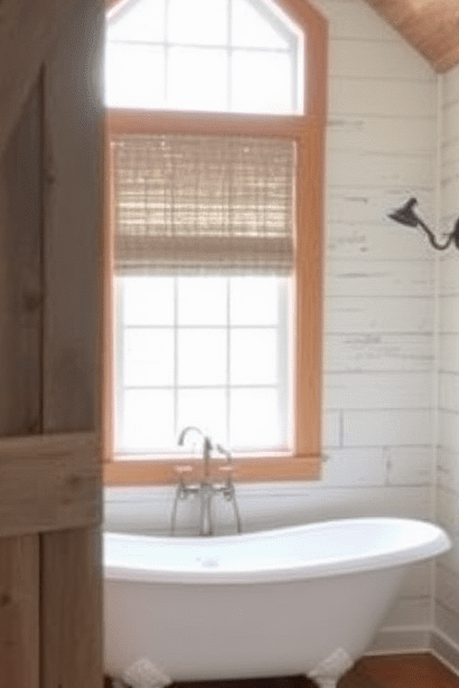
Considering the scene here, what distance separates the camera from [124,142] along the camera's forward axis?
3.93m

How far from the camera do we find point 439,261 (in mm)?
4156

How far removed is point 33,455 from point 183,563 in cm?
200

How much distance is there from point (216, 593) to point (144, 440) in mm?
1006

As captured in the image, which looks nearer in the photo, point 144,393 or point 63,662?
point 63,662

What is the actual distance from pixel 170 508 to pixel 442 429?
119 cm

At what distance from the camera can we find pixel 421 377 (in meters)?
4.16

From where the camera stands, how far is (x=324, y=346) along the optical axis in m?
4.09

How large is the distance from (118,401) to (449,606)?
1596mm

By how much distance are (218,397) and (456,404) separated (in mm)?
972

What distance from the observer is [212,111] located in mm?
4040

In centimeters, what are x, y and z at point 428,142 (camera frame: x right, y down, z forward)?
(82, -83, 417)

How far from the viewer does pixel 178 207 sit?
3.97m

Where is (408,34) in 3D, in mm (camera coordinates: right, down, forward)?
(725, -1261, 4104)

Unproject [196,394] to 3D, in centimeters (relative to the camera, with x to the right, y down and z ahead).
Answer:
(-14, 22, 409)

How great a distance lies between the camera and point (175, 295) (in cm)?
406

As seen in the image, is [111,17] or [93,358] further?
[111,17]

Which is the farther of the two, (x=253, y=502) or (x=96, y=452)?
(x=253, y=502)

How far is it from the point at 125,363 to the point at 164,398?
221mm

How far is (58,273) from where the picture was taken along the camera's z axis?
1.83 metres

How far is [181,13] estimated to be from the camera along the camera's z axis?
410cm
